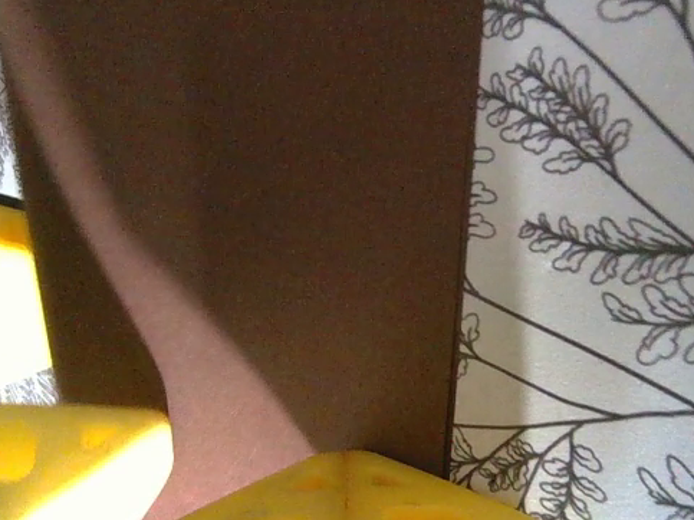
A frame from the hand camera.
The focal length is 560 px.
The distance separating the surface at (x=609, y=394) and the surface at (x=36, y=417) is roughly 81mm.
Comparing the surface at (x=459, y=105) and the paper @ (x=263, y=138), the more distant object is the paper @ (x=263, y=138).
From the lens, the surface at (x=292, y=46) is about 80mm away.
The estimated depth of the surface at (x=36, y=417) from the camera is 85mm.
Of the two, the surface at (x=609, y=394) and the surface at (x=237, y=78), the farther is the surface at (x=237, y=78).
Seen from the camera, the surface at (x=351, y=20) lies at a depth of 73mm.
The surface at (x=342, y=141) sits 78mm from the camera.
